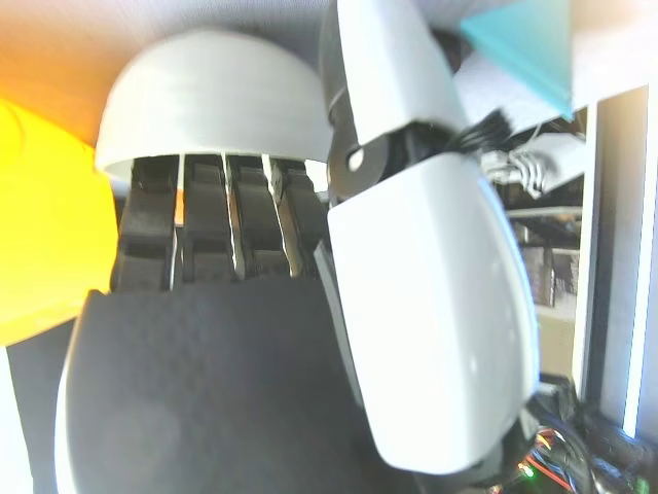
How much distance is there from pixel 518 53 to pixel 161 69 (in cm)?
14.0

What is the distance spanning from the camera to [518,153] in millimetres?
1013

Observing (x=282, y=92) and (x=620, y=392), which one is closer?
(x=282, y=92)

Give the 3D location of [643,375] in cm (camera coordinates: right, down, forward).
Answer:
(38.0, 13.4, 37.5)

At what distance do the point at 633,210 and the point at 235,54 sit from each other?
0.492 metres

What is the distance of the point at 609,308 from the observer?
16.37 inches

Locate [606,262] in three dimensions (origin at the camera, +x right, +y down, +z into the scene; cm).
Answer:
(36.8, -0.3, 42.2)

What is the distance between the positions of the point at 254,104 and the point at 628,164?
0.495 metres

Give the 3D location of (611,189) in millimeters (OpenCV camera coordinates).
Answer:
(372, -100, 416)

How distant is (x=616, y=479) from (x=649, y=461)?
9.7cm

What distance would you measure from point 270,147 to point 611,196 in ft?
1.641

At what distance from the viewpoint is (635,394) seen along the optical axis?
0.382m

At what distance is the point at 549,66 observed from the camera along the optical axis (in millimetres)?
126

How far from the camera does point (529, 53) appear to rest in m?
0.129

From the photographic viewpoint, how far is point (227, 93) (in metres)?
0.110

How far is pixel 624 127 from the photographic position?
1.291 feet

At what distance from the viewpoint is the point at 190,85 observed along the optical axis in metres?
0.109

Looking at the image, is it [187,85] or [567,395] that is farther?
[567,395]

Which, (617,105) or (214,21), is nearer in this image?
(214,21)

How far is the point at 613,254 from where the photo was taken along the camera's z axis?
414mm

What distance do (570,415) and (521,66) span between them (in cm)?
50.4
